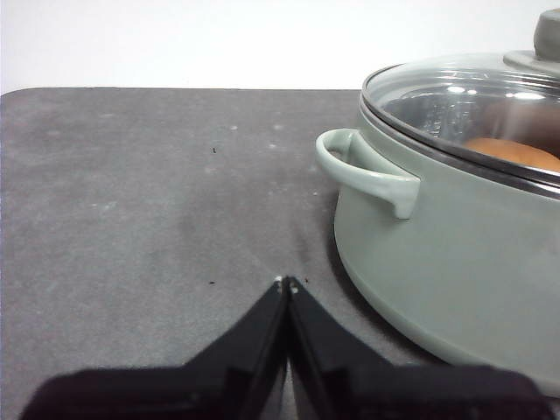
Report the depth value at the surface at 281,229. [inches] 14.5 in.
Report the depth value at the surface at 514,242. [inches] 7.1 in.
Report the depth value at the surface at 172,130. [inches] 22.0 in.
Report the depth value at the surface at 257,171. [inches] 18.3 in.
